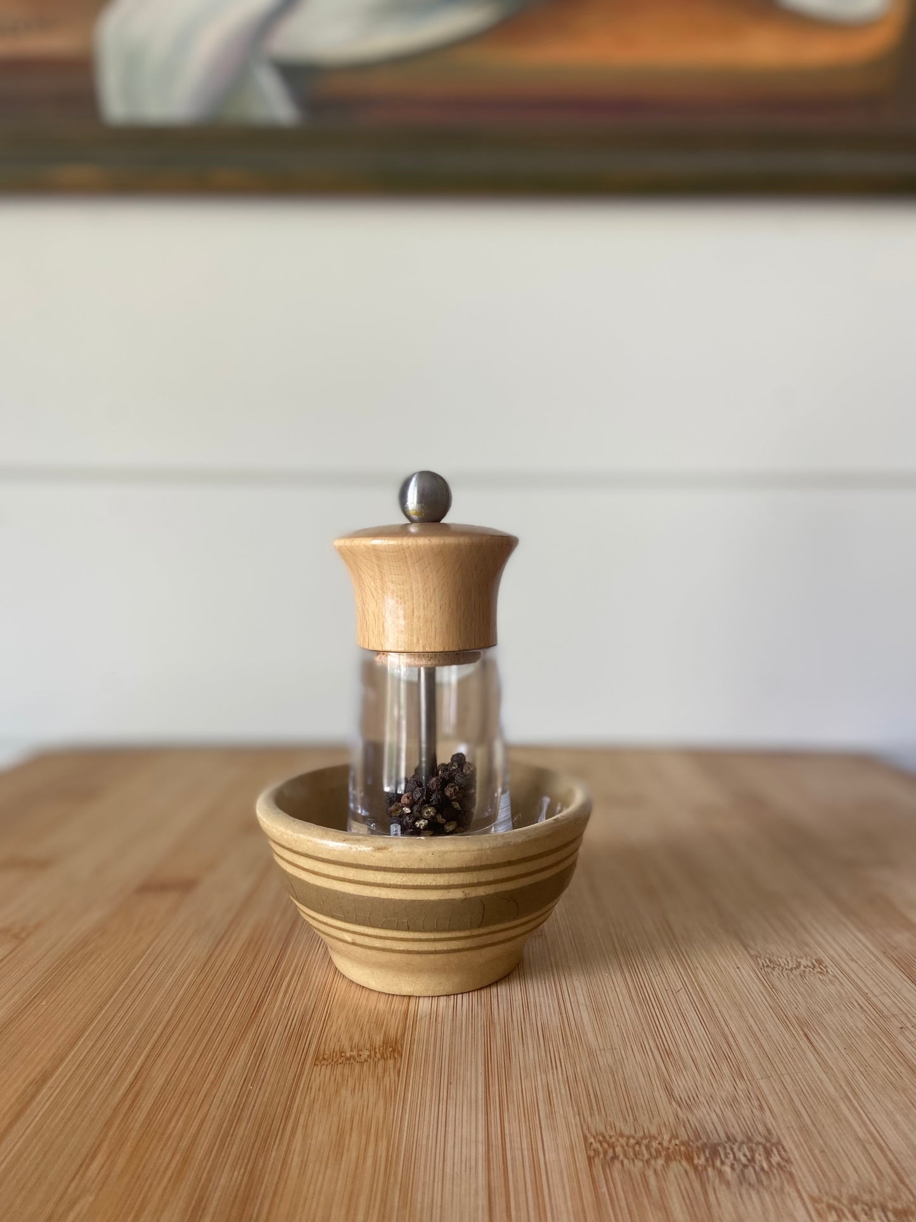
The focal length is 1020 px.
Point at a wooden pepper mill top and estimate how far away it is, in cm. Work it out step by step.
Position in the image: (425, 576)
Edges: (425, 652), (428, 473)
Size in pixels = √((428 - 425)² + (652 - 473)²) = 179 px
Actual size ≈ 5.9 cm
Depth = focal length · actual size / size in pixels = 1020 · 5.9 / 179 = 33.6 cm
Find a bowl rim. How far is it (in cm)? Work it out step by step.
Position in the image: (426, 846)
Edges: (263, 829), (587, 819)
Size in pixels = √((587 - 263)² + (829 - 819)²) = 324 px
Actual size ≈ 9.8 cm
Depth = focal length · actual size / size in pixels = 1020 · 9.8 / 324 = 30.9 cm
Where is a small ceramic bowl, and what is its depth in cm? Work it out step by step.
Position in the image: (424, 881)
Edges: (284, 879), (568, 881)
Size in pixels = √((568 - 284)² + (881 - 879)²) = 284 px
Actual size ≈ 8.8 cm
Depth = focal length · actual size / size in pixels = 1020 · 8.8 / 284 = 31.6 cm
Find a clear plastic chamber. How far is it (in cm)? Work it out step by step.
Position in the image: (430, 744)
Edges: (425, 835), (433, 654)
Size in pixels = √((433 - 425)² + (835 - 654)²) = 181 px
Actual size ≈ 6.9 cm
Depth = focal length · actual size / size in pixels = 1020 · 6.9 / 181 = 38.9 cm
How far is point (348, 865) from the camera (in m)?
0.309
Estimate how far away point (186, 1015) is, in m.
0.324
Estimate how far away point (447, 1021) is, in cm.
31.7
